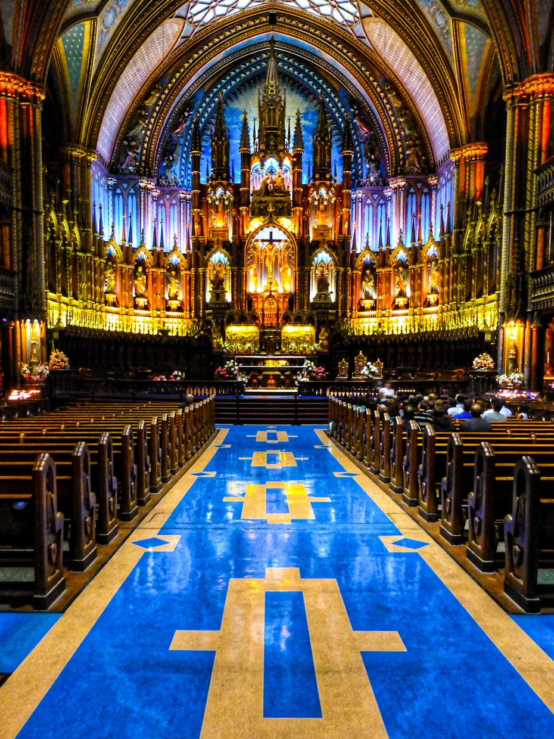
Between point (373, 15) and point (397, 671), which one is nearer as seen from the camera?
point (397, 671)

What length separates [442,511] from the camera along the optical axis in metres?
6.50

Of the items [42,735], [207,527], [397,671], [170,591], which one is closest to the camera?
[42,735]

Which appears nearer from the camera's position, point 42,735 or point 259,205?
point 42,735

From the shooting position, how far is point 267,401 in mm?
19924

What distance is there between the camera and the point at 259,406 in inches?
784

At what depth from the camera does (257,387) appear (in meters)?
25.1

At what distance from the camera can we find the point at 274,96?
99.1ft

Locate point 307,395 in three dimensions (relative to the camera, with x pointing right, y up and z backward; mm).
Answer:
(1301, -1100, -22167)

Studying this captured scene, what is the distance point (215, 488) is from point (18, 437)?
332 centimetres

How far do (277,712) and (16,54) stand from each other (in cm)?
2257

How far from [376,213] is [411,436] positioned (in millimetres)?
26752

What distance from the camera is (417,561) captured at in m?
5.59

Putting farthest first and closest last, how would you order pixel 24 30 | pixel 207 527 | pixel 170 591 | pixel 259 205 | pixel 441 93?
pixel 259 205 > pixel 441 93 > pixel 24 30 > pixel 207 527 > pixel 170 591

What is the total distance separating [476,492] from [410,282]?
84.3 feet

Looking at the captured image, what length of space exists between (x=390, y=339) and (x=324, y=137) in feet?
43.7

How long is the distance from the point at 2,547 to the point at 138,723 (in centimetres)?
277

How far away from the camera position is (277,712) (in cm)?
317

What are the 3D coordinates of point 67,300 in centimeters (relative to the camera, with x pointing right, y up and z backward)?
(-951, 311, -2371)

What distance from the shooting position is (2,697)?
10.7ft

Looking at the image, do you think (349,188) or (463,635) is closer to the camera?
(463,635)

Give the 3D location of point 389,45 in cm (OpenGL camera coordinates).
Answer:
(603, 1729, -2789)

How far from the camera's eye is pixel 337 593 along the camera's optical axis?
4.81 m
